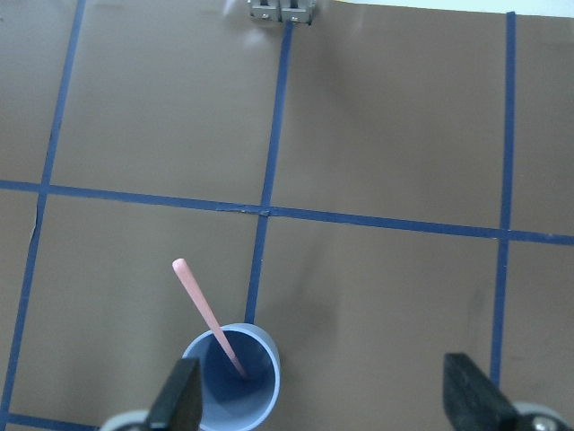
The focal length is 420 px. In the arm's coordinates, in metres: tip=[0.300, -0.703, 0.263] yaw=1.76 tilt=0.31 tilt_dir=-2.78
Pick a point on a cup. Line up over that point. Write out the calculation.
Cup: at (238, 403)
Where the gripper would land: (318, 324)
Offset right in the image ~ -0.071 m
Offset up in the image ~ -0.063 m
Image right, in the arm's axes = (cos(yaw), sin(yaw)) = (cos(1.76), sin(1.76)) = (-0.188, 0.982)
Image up, in the arm's axes = (-sin(yaw), cos(yaw)) = (-0.982, -0.188)
Move = offset right * image right + offset up * image up = -0.071 * (-0.188, 0.982) + (-0.063) * (-0.982, -0.188) = (0.075, -0.058) m
Goal = tip + move = (0.300, -0.703) + (0.075, -0.058) = (0.375, -0.761) m
Distance to move = sqrt(0.075**2 + (-0.058)**2) = 0.095 m
Lined up before moving (within 0.02 m)? 0.095 >= 0.02, so no
